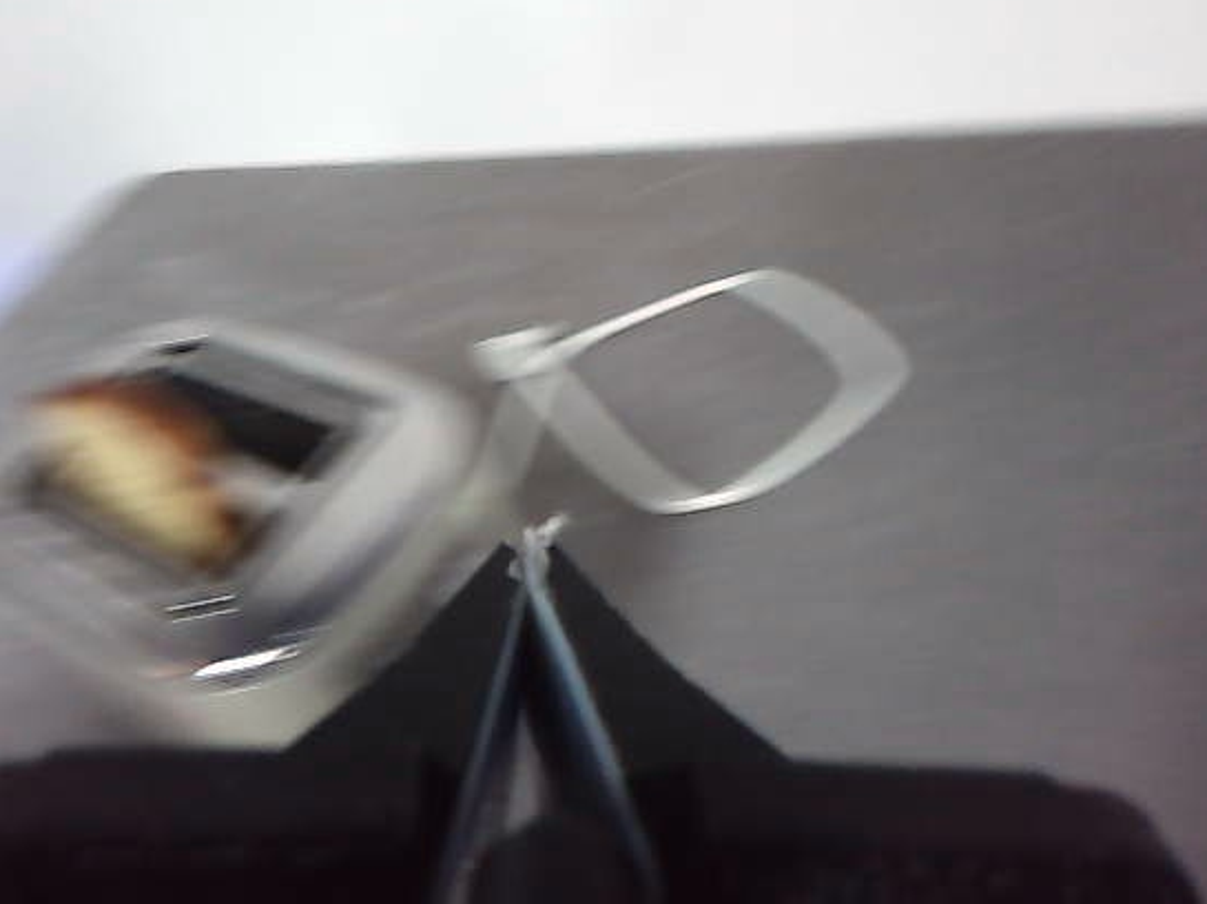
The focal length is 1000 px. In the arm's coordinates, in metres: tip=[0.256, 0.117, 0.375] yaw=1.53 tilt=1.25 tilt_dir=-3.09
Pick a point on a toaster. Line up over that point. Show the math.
Toaster: pixel (331, 550)
Going straight down, the gripper lands: below the image
Gap right in the image ≈ -0.131 m
Gap up in the image ≈ 0.166 m
Image right, in the arm's axes = (cos(yaw), sin(yaw)) = (cos(1.53), sin(1.53)) = (0.041, 0.999)
Image up, in the arm's axes = (-sin(yaw), cos(yaw)) = (-0.999, 0.041)
Move = gap right × image right + gap up × image up = -0.131 × (0.041, 0.999) + 0.166 × (-0.999, 0.041) = (-0.171, -0.124) m
Goal = tip + move = (0.256, 0.117) + (-0.171, -0.124) = (0.085, -0.007) m
Distance to move = √((-0.171)² + (-0.124)²) = 0.211 m
Lined up to begin with (within 0.02 m)? 0.211 ≥ 0.02, so no
